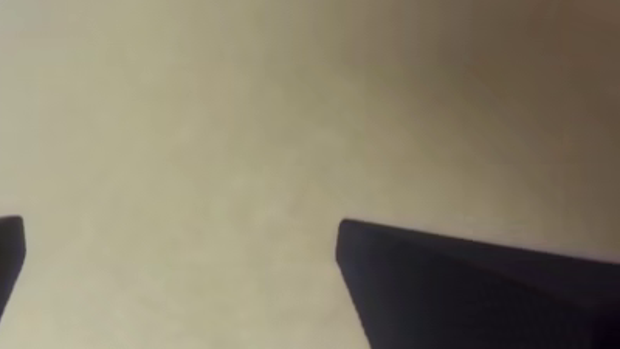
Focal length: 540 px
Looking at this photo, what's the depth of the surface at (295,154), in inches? Maybe 7.8 in.
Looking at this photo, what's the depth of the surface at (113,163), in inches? Maybe 9.4 in.
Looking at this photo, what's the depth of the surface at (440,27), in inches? Maybe 7.6 in.
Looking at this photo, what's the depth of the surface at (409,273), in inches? Maybe 3.5 in.
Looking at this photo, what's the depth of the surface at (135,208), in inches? Maybe 8.6 in.
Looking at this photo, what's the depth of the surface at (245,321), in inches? Maybe 6.9 in.
